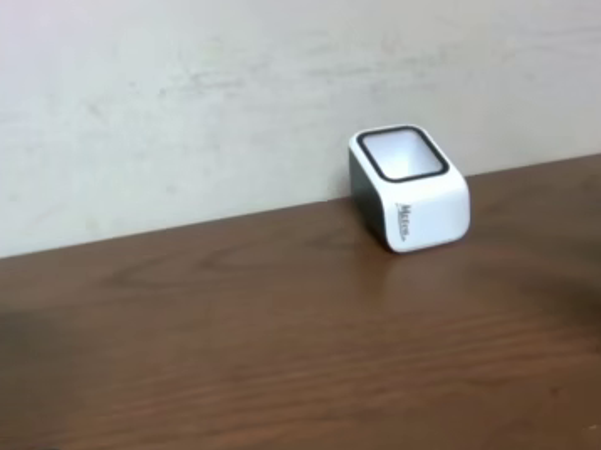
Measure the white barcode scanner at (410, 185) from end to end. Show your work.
Actual size ≈ 10.7 cm
Endpoints: (355, 198), (461, 175)
Size in the image = √((461 - 355)² + (198 - 175)²) = 108 px
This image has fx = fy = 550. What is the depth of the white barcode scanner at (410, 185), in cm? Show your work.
Depth = focal length · actual size / size in the image = 550 · 10.7 / 108 = 54.5 cm
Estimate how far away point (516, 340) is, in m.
0.396
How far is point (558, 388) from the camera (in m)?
0.350
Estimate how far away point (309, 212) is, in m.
0.613
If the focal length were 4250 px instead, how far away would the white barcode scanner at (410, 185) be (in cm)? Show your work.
Depth = focal length · actual size / size in the image = 4250 · 10.7 / 108 = 421.1 cm
